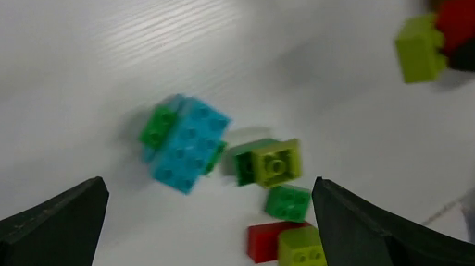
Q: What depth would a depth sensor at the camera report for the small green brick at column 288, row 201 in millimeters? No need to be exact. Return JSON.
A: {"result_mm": 345}
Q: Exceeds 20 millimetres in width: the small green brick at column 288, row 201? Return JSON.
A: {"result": true}
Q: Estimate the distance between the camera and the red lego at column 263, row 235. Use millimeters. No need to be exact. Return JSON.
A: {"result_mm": 345}
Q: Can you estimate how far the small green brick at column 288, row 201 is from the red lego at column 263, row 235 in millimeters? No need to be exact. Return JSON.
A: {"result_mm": 40}
